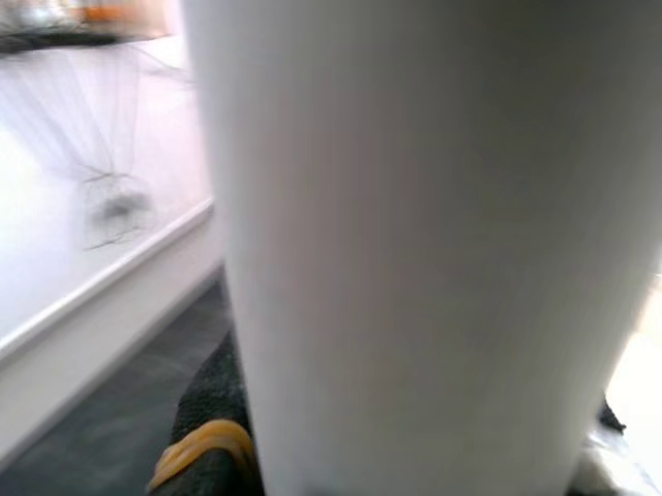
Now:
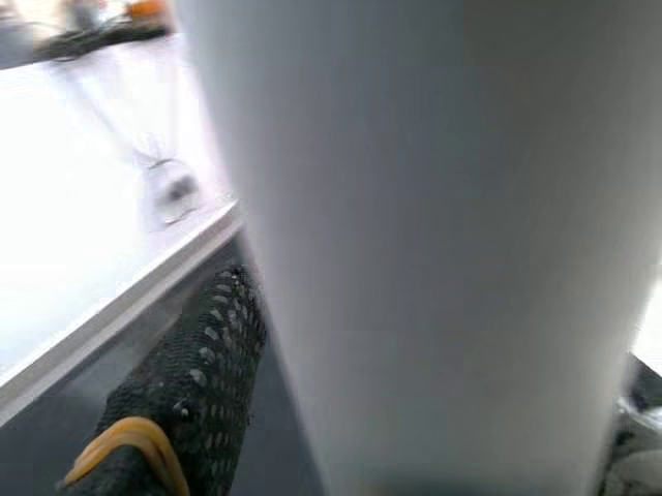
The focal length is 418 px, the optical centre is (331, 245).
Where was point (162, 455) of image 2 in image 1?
on the gripper
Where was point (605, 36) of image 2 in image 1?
out of view
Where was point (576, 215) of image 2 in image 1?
out of view
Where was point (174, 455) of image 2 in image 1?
on the gripper
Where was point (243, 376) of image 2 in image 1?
on the gripper
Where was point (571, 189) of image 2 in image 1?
out of view
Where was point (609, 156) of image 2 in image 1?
out of view
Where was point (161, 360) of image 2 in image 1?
on the gripper
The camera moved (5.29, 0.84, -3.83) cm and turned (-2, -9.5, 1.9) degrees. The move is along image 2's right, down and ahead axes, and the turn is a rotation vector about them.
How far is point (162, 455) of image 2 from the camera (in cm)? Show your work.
In image 1: it moves with the camera, so can't triangulate
Depth by eye ≈ 5.5 cm
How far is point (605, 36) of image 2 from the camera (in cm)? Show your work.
In image 1: out of view, so can't triangulate
Depth by eye ≈ 3.7 cm
